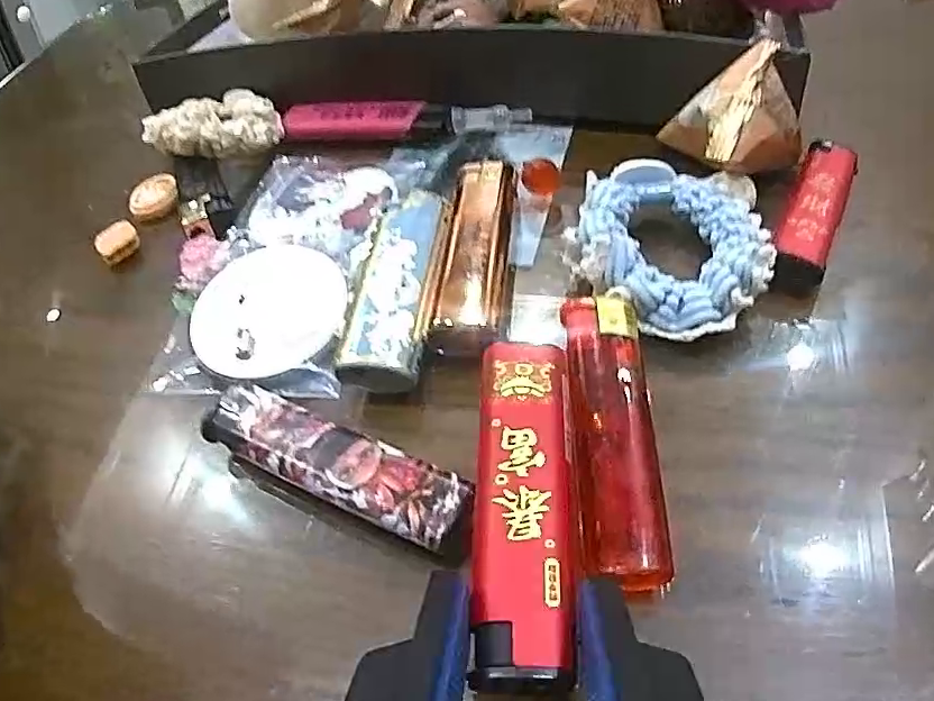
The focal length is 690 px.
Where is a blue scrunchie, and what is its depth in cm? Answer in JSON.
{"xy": [674, 308], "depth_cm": 18.7}
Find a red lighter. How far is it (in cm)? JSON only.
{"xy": [523, 643], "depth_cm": 11.6}
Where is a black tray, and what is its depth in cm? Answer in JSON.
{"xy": [574, 74], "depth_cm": 24.7}
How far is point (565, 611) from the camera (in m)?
0.120
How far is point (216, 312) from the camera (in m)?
0.201
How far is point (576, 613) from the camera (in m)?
0.120
